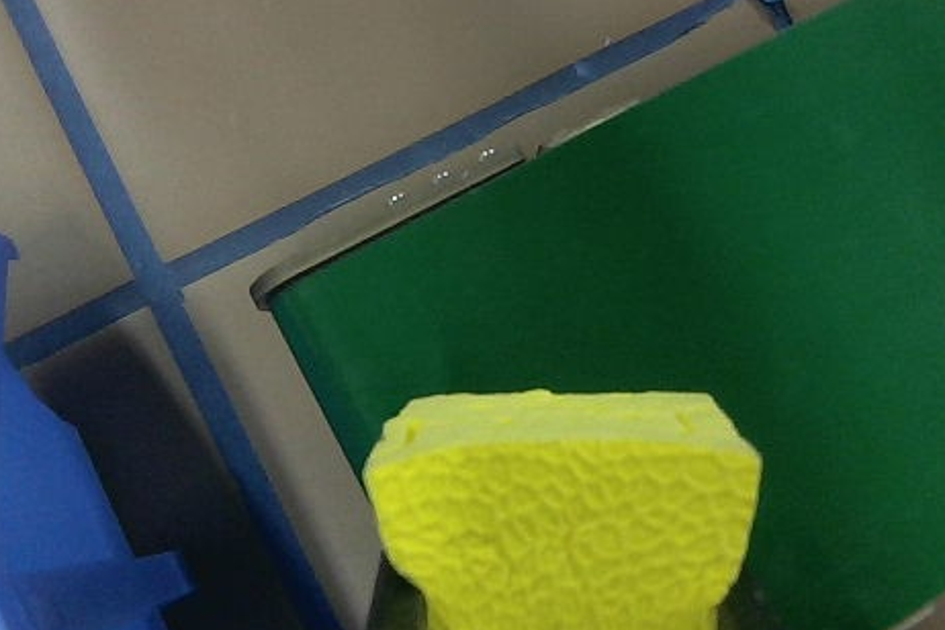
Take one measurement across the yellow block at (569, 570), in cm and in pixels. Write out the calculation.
Physical size ≈ 5.0 cm
Endpoints: (401, 570), (737, 570)
Size in the image = 737 − 401 = 336 px
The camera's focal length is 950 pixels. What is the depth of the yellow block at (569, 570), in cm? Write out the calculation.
Depth = focal length × physical size / size in the image = 950 × 5.0 / 336 = 14.1 cm
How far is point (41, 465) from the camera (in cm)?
24.4
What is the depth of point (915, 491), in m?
0.242
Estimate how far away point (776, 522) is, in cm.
23.8
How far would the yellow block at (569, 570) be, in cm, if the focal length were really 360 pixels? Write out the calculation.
Depth = focal length × physical size / size in the image = 360 × 5.0 / 336 = 5.4 cm
